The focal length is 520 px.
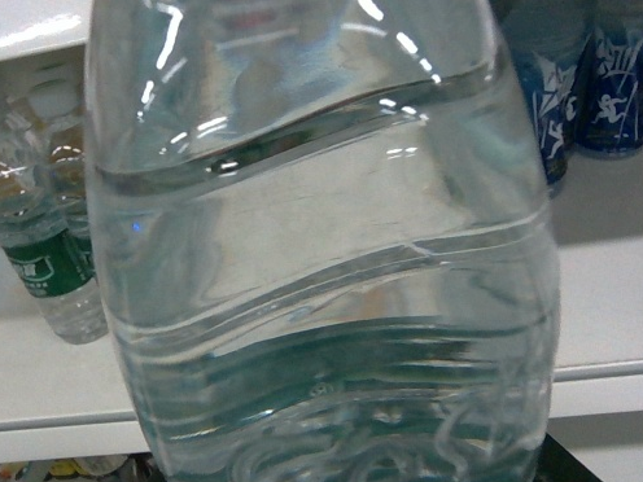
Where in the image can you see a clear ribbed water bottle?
[324, 286]

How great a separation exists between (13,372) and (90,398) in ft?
0.321

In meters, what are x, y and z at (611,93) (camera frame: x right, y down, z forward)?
(0.288, -0.146, 0.534)

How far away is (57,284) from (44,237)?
0.044 metres

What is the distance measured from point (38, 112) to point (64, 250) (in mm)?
115

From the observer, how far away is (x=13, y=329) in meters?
0.497

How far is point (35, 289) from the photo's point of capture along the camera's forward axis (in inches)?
16.59

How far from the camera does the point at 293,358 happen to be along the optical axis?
0.286 ft

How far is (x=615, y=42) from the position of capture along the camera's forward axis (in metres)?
0.506

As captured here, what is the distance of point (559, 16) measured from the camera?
444 millimetres

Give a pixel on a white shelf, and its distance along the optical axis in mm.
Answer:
(635, 327), 385 mm

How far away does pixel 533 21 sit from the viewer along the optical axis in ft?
1.472

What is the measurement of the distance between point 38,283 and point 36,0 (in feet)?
0.886

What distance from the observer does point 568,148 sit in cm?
52.9

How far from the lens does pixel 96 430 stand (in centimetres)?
38.8

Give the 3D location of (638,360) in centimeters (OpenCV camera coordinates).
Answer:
(21.7, 8.3, 36.2)
